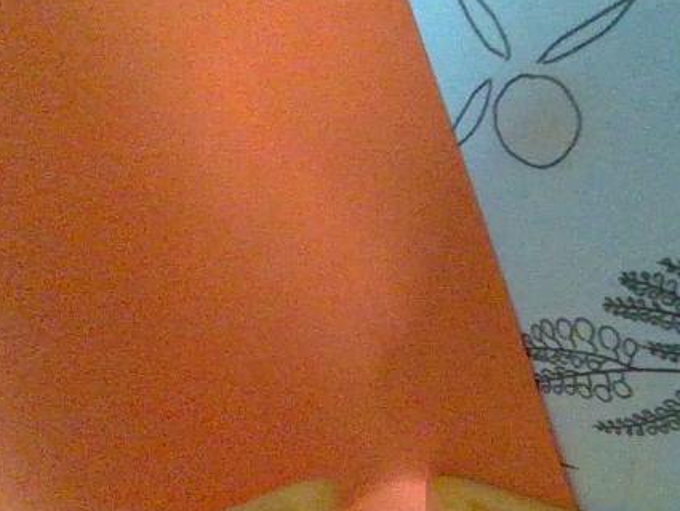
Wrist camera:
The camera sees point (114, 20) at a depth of 9.0 centimetres.
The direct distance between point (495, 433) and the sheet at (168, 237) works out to 5.5 centimetres.
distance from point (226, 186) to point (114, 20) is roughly 2.8 centimetres
